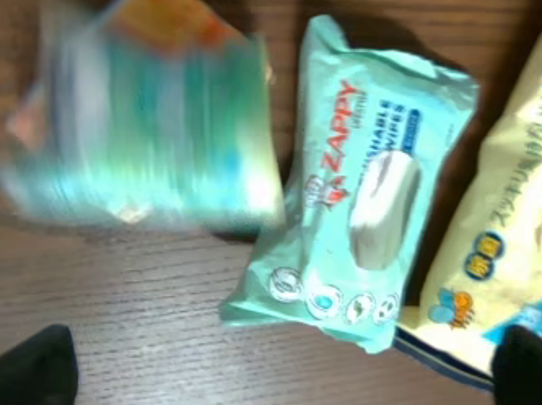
Q: How far should you strafe to line up with the small packet located at (137, 127)?
A. left by 0.038 m
B. right by 0.038 m
A: A
Q: How far from the tips of my gripper is the green wipes packet located at (386, 104)?
A. 0.118 m
B. 0.079 m
C. 0.177 m
A: A
Q: What distance along the pointing axis separates the jaws from the small packet located at (137, 127)?
A. 0.064 m
B. 0.046 m
A: A
Q: How far is the small packet located at (137, 127) from the tool's pointing line, up or down, in the wrist camera image?
A: Up by 0.019 m
